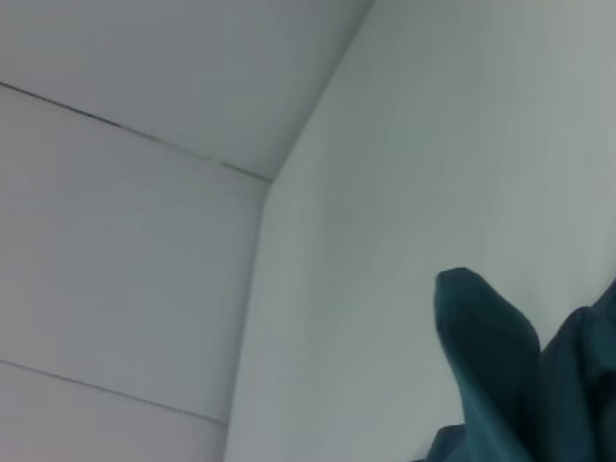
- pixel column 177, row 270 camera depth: 1.25 metres
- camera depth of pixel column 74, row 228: 1.22 metres
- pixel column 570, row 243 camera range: 0.50 metres
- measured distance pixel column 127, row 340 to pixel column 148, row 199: 0.21 metres
